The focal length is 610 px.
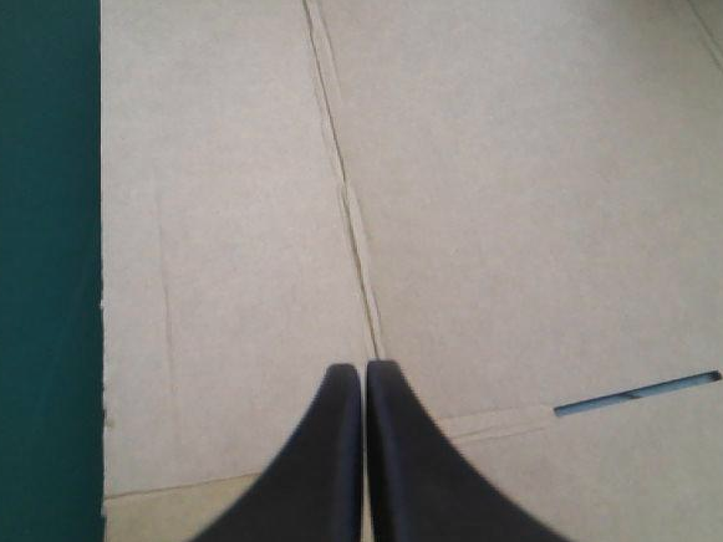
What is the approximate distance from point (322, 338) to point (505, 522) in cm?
17.0

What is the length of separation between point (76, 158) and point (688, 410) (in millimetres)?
272

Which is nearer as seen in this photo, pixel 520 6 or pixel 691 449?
pixel 691 449

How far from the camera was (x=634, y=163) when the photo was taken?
0.811ft

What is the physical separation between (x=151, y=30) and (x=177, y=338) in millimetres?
171

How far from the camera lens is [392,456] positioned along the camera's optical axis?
84mm

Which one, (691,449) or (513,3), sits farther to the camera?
(513,3)

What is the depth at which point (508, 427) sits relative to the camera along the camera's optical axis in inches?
8.49

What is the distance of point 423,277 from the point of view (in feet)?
0.787

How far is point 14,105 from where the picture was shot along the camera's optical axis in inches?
11.95

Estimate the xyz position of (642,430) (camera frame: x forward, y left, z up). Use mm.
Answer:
(210, -94, -53)

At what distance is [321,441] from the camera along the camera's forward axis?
0.287 feet

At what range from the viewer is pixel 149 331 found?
0.762 feet

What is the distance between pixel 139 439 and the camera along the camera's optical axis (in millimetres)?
217

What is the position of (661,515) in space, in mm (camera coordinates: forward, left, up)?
(200, -95, -77)

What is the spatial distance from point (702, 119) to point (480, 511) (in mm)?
236

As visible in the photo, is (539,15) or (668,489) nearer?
(668,489)

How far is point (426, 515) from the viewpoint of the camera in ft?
0.229

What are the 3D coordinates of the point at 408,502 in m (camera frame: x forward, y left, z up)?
(0.073, -0.005, -0.027)

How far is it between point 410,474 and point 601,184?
19.8 centimetres
